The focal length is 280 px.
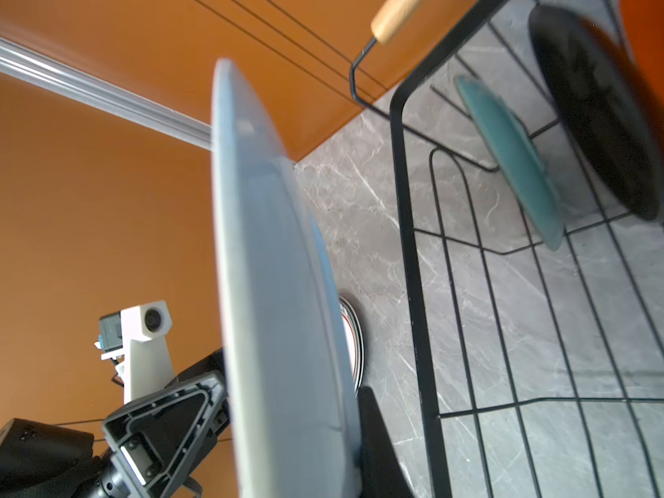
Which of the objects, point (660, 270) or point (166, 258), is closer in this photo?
point (660, 270)

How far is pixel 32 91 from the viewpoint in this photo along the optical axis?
23.13 inches

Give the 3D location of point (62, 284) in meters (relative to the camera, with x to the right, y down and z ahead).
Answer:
(-0.529, 0.065, 0.582)

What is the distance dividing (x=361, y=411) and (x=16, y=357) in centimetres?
75.2

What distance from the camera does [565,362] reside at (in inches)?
8.96

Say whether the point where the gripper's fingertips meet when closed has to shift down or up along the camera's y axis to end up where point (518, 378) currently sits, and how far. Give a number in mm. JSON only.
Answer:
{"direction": "down", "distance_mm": 65}

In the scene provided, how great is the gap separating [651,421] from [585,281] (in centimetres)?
9.5

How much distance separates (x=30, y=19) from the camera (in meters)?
0.50

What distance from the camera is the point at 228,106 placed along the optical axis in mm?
72

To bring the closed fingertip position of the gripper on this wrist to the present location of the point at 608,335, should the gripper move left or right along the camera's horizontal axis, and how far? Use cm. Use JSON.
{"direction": "right", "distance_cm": 21.2}

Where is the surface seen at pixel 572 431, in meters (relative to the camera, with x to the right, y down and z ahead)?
(0.193, 0.137, 0.217)

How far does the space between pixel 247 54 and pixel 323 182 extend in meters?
0.27

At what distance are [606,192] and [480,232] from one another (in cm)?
11.0

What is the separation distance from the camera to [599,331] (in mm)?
212

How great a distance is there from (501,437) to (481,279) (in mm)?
141

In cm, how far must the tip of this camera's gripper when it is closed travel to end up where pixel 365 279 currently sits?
37.2

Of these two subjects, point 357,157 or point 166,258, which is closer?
point 357,157

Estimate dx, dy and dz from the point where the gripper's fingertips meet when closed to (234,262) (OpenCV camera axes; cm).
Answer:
(-2.4, -4.5, -3.6)

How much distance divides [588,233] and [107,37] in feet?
2.52

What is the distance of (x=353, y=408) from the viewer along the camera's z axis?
0.287 ft

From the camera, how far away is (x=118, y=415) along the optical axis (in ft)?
0.65

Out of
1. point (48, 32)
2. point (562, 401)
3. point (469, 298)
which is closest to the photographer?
point (562, 401)

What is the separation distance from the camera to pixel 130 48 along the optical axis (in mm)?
533

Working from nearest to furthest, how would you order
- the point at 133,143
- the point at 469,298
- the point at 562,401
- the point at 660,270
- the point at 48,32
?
the point at 660,270, the point at 562,401, the point at 469,298, the point at 48,32, the point at 133,143

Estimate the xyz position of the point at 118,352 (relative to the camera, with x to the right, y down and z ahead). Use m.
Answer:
(-0.186, 0.085, 0.258)

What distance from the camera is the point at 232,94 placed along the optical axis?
75 mm

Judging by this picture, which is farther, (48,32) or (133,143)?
(133,143)
